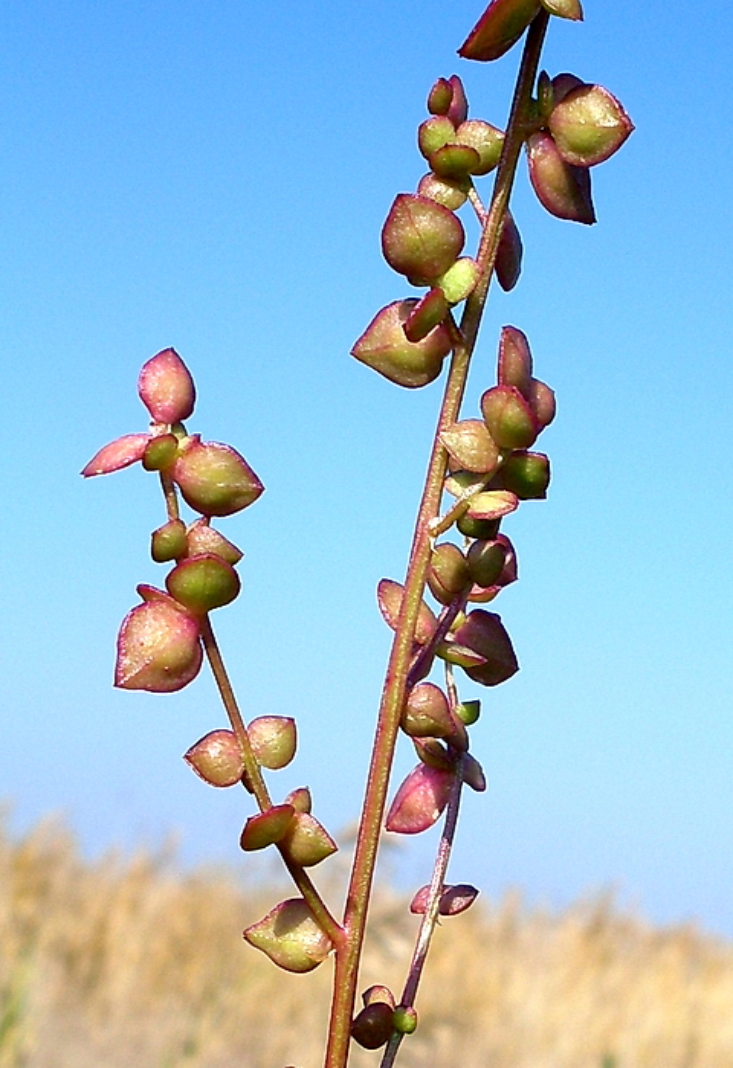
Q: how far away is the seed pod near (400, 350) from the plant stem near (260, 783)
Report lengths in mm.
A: 27 millimetres.
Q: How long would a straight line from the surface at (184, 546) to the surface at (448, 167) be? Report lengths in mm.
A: 27 millimetres.
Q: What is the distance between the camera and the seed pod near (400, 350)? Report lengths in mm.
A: 124 millimetres.
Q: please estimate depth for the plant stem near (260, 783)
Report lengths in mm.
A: 126 millimetres.
